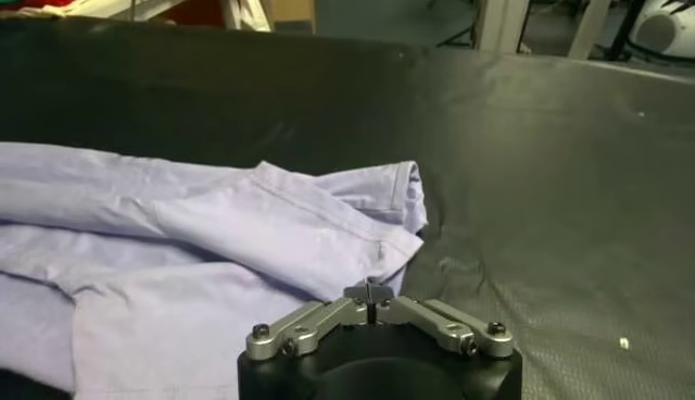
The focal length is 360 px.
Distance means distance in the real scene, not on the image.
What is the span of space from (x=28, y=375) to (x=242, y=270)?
0.469 ft

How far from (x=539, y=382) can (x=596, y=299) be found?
7.9 cm

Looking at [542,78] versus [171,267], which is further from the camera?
[542,78]

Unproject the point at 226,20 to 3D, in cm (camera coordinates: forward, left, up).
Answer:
(119.5, 41.8, 61.4)

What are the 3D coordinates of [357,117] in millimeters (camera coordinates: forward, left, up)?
(414, -7, 99)

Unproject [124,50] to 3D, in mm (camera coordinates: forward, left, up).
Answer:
(586, 373, 252)

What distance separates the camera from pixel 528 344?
0.758ft

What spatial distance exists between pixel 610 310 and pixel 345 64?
419 mm

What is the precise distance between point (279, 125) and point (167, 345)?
0.843 feet

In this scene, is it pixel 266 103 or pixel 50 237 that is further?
pixel 266 103

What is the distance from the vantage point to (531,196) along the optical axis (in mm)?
320

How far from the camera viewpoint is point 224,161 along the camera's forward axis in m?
0.369

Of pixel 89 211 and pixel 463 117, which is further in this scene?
pixel 463 117

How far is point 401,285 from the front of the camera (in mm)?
263

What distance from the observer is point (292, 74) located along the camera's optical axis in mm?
495

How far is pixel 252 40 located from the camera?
0.585 m

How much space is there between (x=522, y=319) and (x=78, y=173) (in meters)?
0.401

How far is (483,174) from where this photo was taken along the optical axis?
1.119ft

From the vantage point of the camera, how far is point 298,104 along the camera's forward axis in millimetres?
439

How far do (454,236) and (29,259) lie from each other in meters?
0.338

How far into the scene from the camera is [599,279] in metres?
0.260
